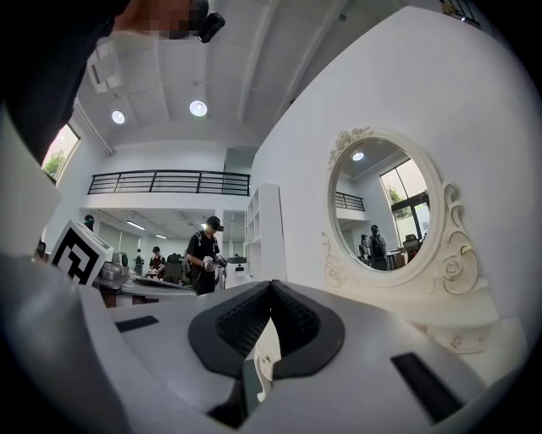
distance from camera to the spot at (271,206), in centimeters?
141 cm.
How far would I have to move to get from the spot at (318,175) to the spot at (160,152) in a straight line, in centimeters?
569 cm.
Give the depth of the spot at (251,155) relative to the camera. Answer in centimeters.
478 cm.
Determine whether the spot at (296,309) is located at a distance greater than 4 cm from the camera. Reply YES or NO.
YES.
